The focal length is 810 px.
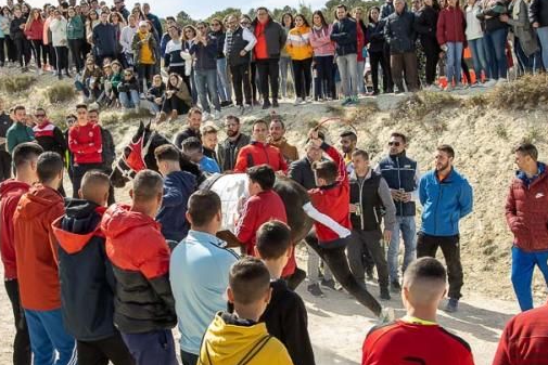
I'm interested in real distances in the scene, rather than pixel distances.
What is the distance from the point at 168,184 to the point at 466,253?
6.49m

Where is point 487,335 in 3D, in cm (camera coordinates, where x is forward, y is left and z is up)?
(846, -217, -156)

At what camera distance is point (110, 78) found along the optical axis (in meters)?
18.6

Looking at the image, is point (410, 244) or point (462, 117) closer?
point (410, 244)

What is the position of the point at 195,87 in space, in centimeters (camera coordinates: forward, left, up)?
(1698, 165, 201)

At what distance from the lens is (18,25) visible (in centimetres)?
2233

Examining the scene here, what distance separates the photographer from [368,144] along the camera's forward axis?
14.4 metres

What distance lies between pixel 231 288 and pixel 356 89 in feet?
40.3

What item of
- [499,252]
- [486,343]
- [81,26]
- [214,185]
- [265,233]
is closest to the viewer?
[265,233]

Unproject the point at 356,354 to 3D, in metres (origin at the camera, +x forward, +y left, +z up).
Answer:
(7.57, -0.76, -1.60)

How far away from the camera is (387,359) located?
11.5ft

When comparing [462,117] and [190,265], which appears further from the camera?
[462,117]

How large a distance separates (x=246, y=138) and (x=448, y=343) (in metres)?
7.77

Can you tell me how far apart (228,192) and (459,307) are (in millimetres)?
4101

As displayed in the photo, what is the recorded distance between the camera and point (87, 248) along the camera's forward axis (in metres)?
4.92

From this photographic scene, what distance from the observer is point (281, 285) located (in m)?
4.03

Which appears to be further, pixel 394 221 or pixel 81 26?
pixel 81 26

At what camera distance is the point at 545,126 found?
13.0 meters

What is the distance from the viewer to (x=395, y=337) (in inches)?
138

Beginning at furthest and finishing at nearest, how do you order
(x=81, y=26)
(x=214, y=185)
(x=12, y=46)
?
(x=12, y=46)
(x=81, y=26)
(x=214, y=185)

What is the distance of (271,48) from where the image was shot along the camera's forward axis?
50.9 feet

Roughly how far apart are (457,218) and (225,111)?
8.59 metres

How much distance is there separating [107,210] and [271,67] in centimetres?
1158
